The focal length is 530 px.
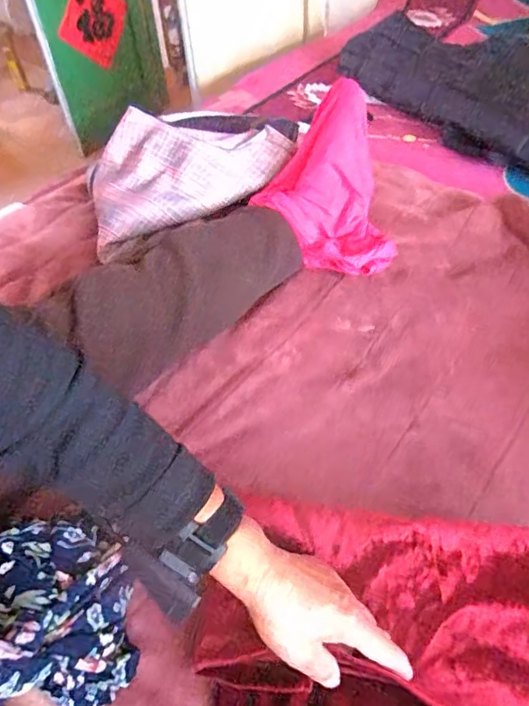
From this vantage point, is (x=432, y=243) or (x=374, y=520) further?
(x=432, y=243)

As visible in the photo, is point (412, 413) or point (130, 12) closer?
point (412, 413)

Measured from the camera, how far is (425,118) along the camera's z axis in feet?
3.641

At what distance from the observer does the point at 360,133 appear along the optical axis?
2.554 feet

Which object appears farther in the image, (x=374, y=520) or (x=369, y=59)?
(x=369, y=59)

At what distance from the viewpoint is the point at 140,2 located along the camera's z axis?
229.4 centimetres

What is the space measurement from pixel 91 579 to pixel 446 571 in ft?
0.971

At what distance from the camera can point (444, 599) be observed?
441 mm

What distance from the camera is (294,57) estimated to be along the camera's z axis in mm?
1363

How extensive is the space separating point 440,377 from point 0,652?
51.2cm

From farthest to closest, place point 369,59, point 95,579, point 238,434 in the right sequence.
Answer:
point 369,59 > point 238,434 > point 95,579

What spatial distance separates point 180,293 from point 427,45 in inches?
34.62

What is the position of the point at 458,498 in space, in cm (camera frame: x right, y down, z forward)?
(20.0, 15.0, 55.0)

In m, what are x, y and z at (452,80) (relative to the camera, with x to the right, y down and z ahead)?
(0.385, -0.558, 1.092)

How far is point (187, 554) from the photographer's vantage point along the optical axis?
379mm

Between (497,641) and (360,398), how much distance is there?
285mm

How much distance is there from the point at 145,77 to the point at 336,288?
2.080 m

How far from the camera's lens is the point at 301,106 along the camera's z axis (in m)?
1.200

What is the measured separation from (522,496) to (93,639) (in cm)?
42.4

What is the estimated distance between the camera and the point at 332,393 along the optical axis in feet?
2.123

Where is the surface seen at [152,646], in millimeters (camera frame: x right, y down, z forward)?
(-99, 261, 474)

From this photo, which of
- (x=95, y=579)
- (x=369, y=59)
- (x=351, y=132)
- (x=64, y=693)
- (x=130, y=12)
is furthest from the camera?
(x=130, y=12)

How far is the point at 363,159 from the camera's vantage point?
2.643 feet
